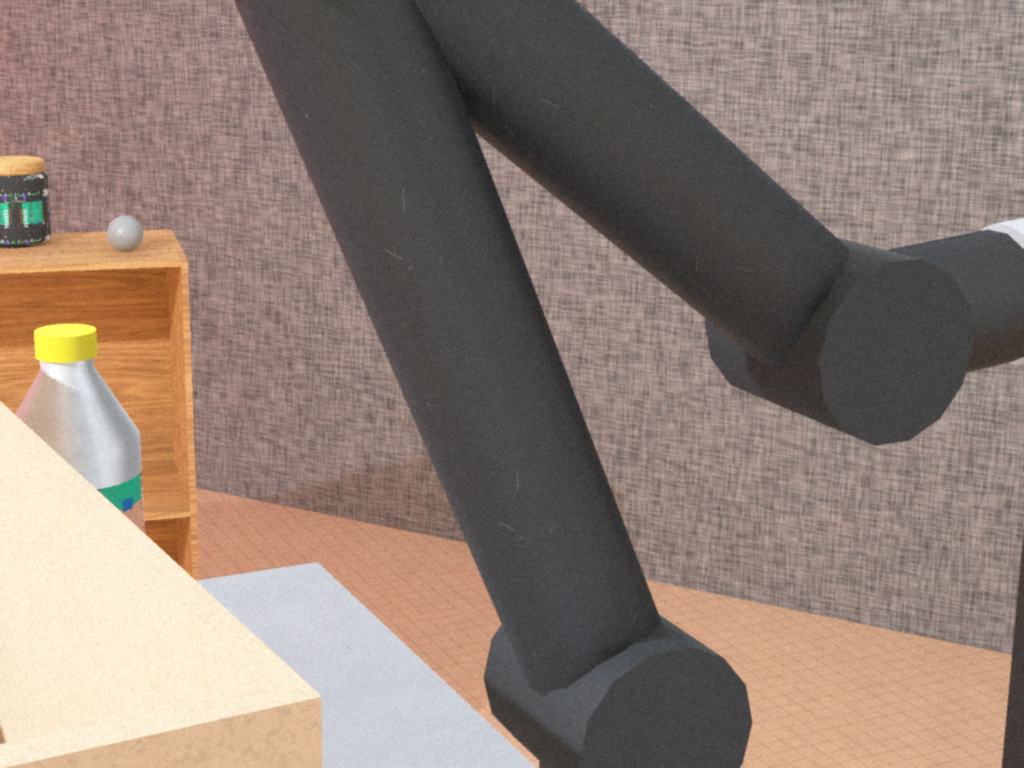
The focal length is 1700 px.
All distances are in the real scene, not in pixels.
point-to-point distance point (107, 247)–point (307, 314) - 180.9 cm
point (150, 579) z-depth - 42.1 cm
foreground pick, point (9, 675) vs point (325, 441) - point (9, 675)
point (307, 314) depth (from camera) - 386.1 cm
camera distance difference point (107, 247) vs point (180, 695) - 164.4 cm
